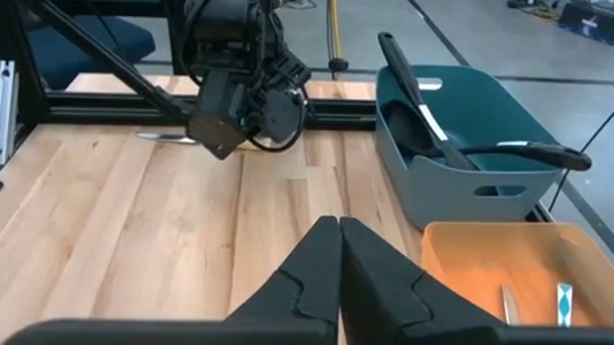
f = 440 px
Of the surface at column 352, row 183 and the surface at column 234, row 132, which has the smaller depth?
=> The surface at column 234, row 132 sits closer.
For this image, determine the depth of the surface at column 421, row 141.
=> Maybe 63.4 centimeters.
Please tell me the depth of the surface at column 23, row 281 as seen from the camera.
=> Roughly 45.8 centimeters.
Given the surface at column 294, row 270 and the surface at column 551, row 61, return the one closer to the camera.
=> The nearer one is the surface at column 294, row 270.
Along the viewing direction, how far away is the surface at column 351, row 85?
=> Around 86.5 centimeters.
